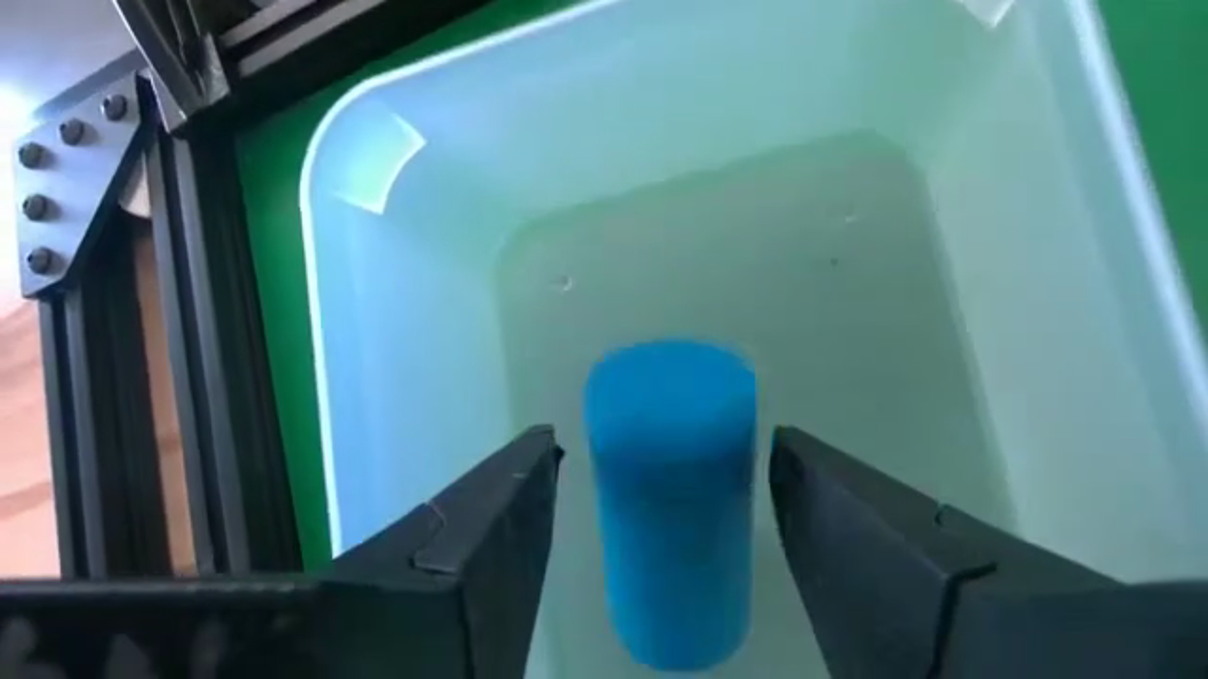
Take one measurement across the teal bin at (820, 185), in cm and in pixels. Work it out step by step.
Real size ≈ 12.5 cm
Edge pixels: (320, 393), (1167, 241)
Apparent size = √((1167 − 320)² + (393 − 241)²) = 861 px
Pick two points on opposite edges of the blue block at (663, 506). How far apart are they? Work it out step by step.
Real size ≈ 2.6 cm
Edge pixels: (599, 506), (750, 506)
Apparent size = 750 − 599 = 151 px
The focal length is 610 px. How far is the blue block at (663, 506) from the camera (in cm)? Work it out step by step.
Distance = focal length × real size ÷ apparent size = 610 × 2.6 ÷ 151 = 10.5 cm
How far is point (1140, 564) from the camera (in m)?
0.088
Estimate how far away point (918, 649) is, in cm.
6.4
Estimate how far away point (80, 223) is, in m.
0.200
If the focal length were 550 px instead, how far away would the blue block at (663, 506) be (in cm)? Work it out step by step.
Distance = focal length × real size ÷ apparent size = 550 × 2.6 ÷ 151 = 9.5 cm
